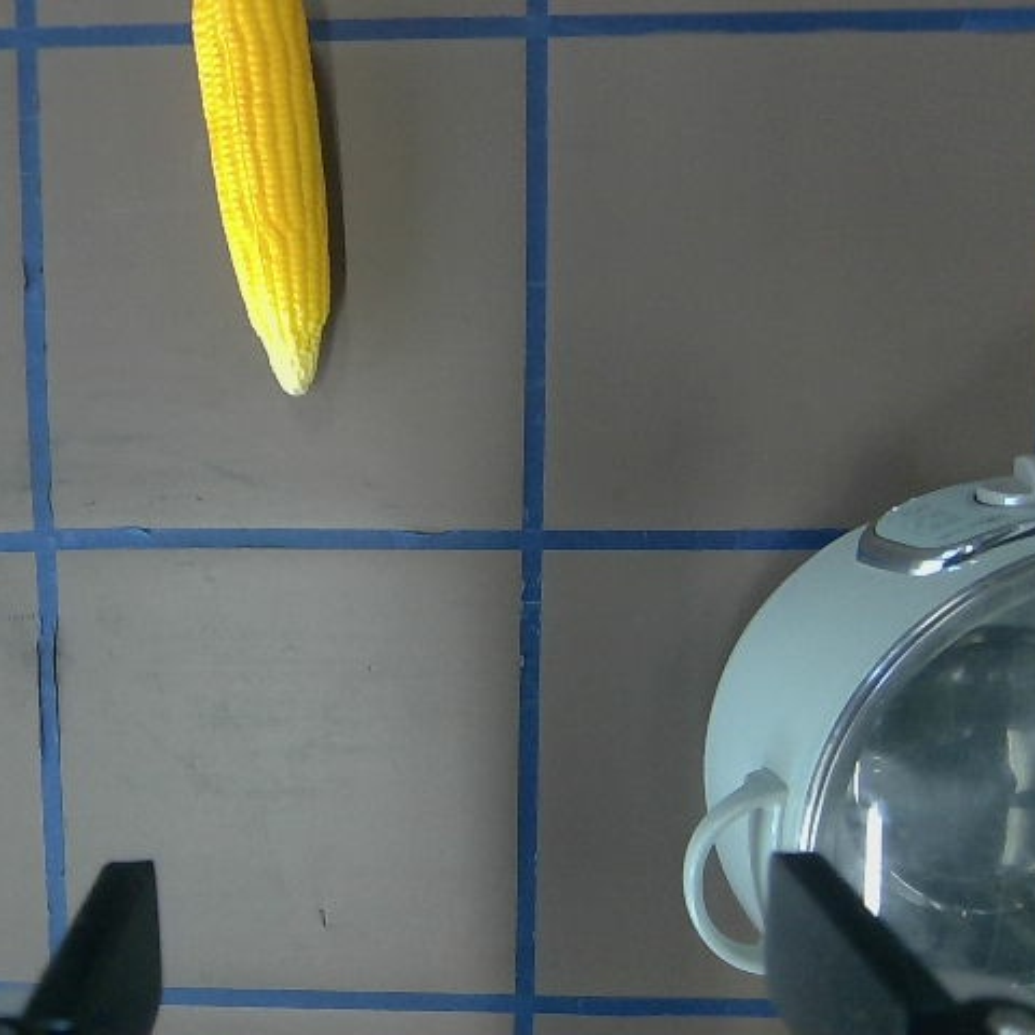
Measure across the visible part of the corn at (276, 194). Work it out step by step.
Actual span ≈ 4.9 cm
Edge pixels: (219, 201), (328, 188)
Span in the image = √((328 − 219)² + (201 − 188)²) = 110 px
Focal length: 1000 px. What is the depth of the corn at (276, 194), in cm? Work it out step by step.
Distance from the camera = focal length × actual span ÷ span in the image = 1000 × 4.9 ÷ 110 = 44.5 cm
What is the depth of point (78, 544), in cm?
49.6
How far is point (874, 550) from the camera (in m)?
0.393
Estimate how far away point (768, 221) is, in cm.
46.4
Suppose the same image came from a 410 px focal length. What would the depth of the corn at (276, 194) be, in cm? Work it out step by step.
Distance from the camera = focal length × actual span ÷ span in the image = 410 × 4.9 ÷ 110 = 18.3 cm
